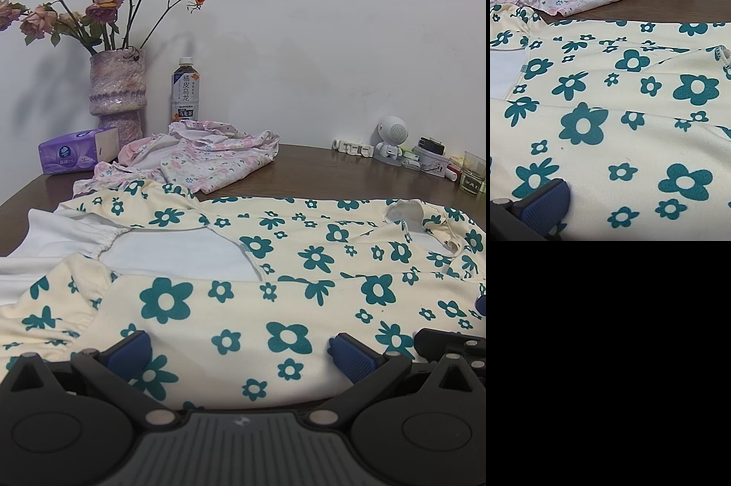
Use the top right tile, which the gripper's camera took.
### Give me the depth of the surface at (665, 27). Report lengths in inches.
about 11.8 inches

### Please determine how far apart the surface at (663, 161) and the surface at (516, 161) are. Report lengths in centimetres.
about 8.6 centimetres

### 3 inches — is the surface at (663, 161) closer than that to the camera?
no

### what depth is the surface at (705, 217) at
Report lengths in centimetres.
about 13.4 centimetres

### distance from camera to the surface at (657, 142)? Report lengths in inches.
about 6.8 inches

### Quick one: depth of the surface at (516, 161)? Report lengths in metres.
about 0.182 metres

